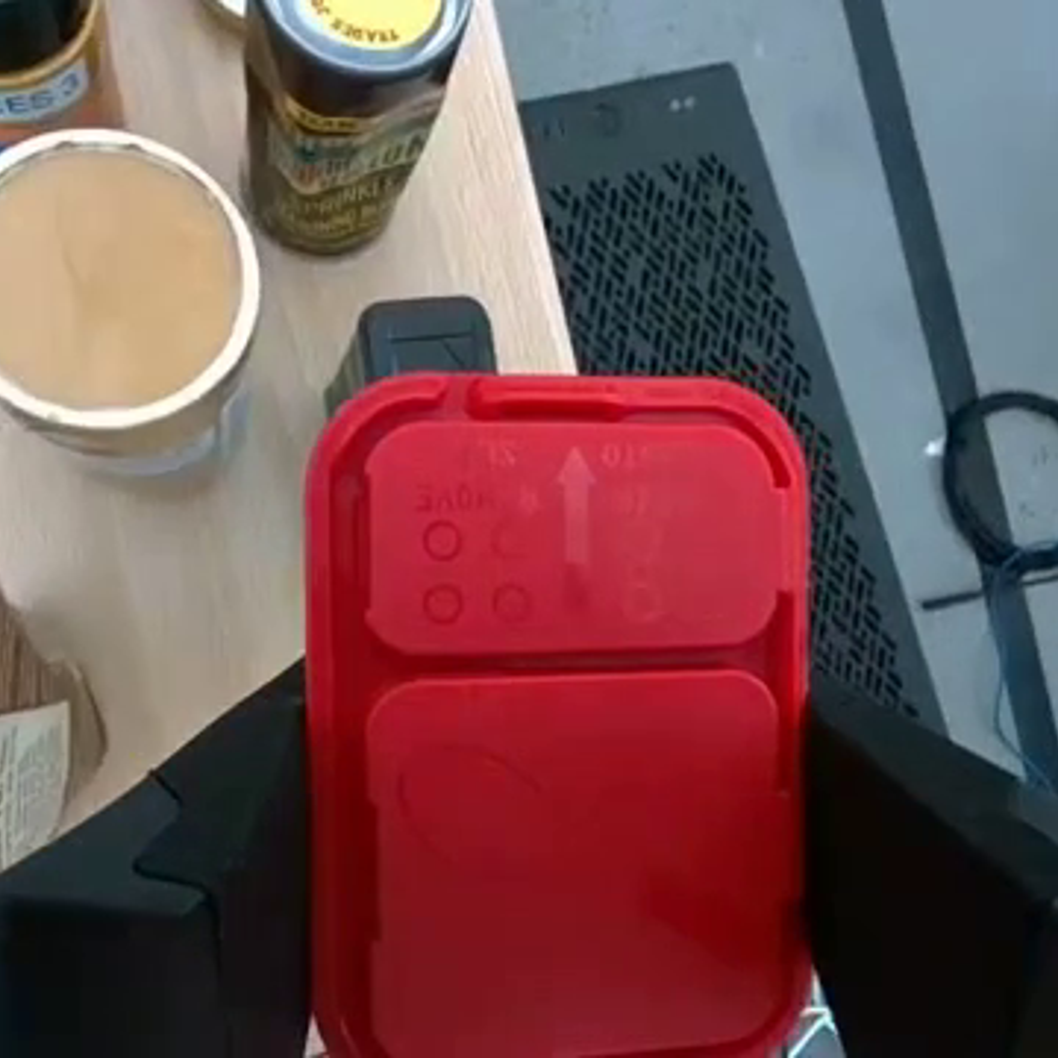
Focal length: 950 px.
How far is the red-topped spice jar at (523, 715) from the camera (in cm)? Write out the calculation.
Actual size ≈ 4.7 cm
Opposite edges: (308, 718), (807, 713)
Size in the image = √((807 − 308)² + (718 − 713)²) = 499 px
Depth = focal length × actual size ÷ size in the image = 950 × 4.7 ÷ 499 = 8.9 cm
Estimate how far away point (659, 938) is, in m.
0.085
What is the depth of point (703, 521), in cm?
8.6
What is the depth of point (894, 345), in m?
1.397
